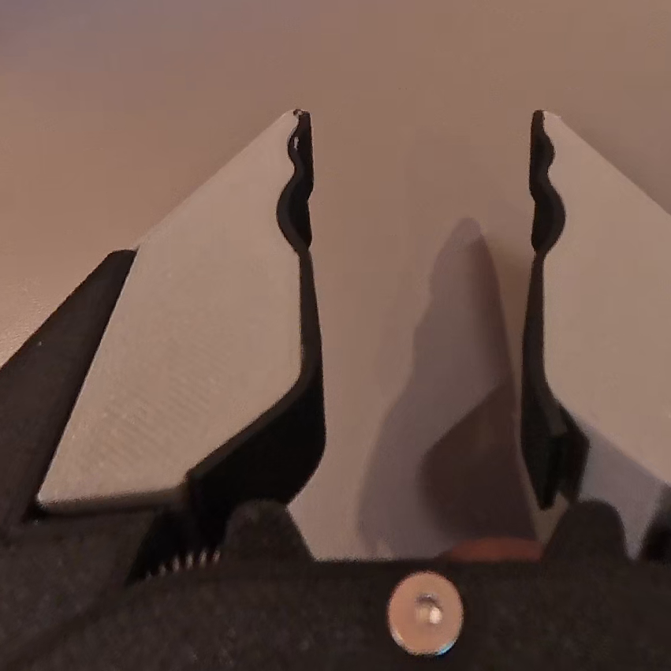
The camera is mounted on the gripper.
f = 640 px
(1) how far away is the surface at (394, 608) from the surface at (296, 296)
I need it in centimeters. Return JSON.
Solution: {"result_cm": 4.1}
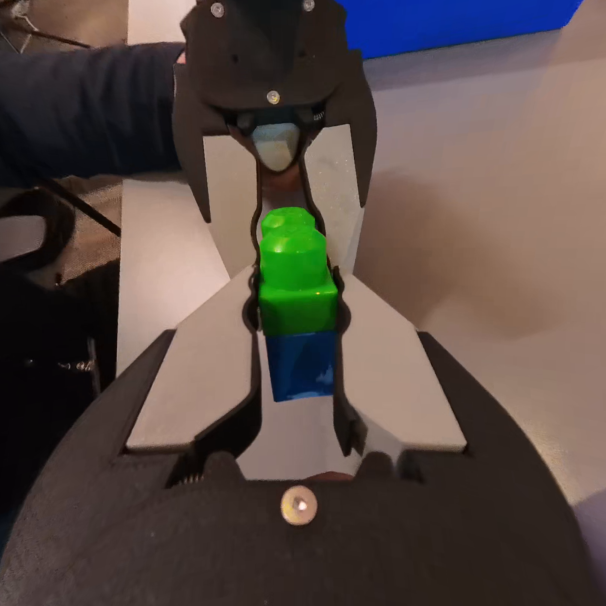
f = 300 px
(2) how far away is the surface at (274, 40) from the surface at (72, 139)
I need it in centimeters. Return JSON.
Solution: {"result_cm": 24.1}
